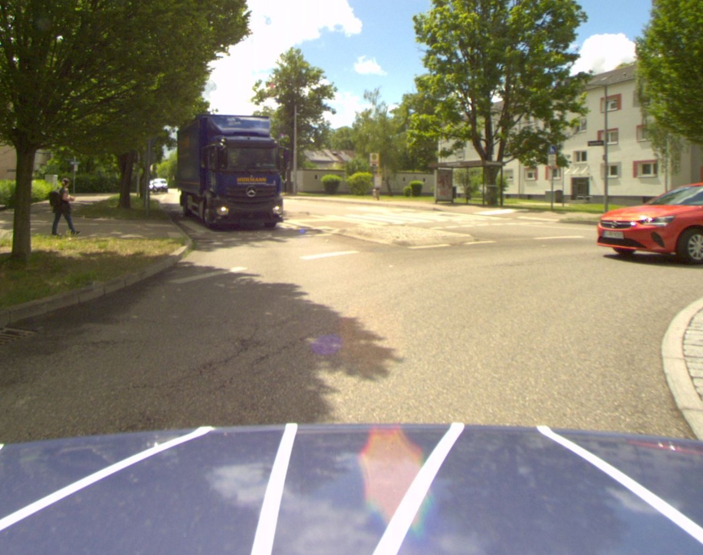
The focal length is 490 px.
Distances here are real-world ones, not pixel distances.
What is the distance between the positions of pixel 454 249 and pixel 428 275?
163 inches

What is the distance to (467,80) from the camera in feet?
96.2

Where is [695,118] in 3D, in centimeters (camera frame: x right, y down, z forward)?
(1029, -490, 1561)

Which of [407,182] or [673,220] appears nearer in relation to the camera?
[673,220]

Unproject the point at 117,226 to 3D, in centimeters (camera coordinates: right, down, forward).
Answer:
(-805, -168, 1594)

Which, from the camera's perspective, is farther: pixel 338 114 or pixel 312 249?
pixel 338 114

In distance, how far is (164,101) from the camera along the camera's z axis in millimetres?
7190

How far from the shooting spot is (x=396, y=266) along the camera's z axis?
9948mm

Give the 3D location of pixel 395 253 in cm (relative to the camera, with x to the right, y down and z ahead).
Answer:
(97, -61, 1201)

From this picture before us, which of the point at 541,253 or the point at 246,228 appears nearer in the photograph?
the point at 541,253

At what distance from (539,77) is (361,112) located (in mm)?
28292

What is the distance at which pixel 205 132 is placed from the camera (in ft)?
53.3

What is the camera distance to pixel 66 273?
7.93 meters

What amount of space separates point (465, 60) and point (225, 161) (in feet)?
64.5

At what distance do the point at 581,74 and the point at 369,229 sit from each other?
20023 millimetres

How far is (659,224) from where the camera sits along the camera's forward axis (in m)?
9.50

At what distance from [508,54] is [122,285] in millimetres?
26140

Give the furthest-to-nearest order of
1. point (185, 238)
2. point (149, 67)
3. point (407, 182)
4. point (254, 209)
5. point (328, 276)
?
point (407, 182), point (254, 209), point (185, 238), point (328, 276), point (149, 67)

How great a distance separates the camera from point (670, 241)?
9.23 metres

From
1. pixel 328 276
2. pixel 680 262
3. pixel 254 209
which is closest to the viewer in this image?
pixel 328 276

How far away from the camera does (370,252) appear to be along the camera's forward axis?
12.2 metres

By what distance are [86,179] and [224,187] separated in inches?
1527

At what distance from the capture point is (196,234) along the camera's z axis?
1542cm
